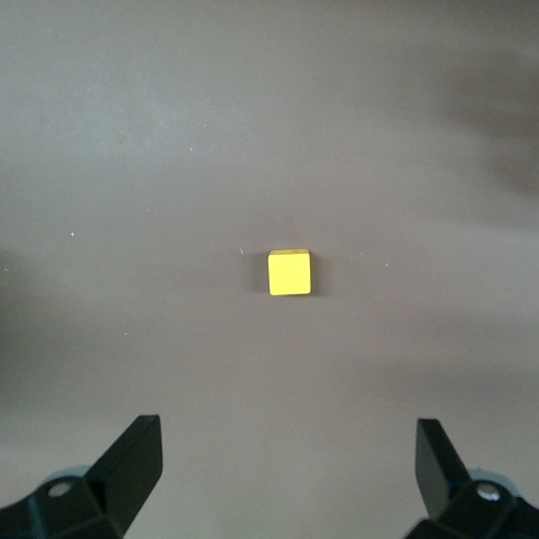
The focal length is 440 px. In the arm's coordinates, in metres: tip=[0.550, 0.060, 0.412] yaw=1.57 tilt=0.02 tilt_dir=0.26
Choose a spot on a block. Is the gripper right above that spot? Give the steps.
Block: at (291, 273)
Spot straight below the gripper: (308, 280)
Offset right in the image ≈ -0.020 m
Offset up in the image ≈ 0.009 m
Image right, in the arm's axes = (cos(yaw), sin(yaw)) = (cos(1.57), sin(1.57)) = (0.001, 1.000)
Image up, in the arm's axes = (-sin(yaw), cos(yaw)) = (-1.000, 0.001)
Move = offset right * image right + offset up * image up = -0.020 * (0.001, 1.000) + 0.009 * (-1.000, 0.001) = (-0.009, -0.020) m
Target = tip + move = (0.550, 0.060) + (-0.009, -0.020) = (0.541, 0.040) m
Length of the move = sqrt((-0.009)^2 + (-0.020)^2) = 0.022 m
Lined up (within 0.02 m)? 0.022 >= 0.02, so no
